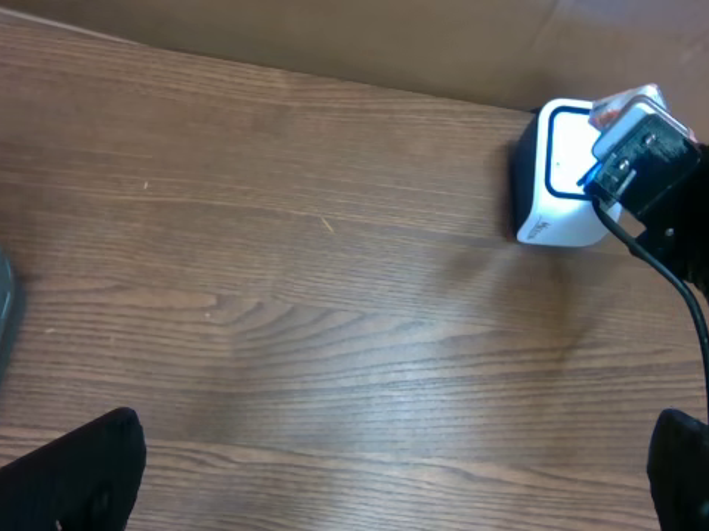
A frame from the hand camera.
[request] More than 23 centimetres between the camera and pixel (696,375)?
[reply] Yes
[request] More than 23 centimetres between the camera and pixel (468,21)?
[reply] Yes
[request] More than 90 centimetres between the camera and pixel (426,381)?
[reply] No
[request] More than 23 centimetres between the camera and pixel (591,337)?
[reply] Yes
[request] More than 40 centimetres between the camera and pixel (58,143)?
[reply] Yes
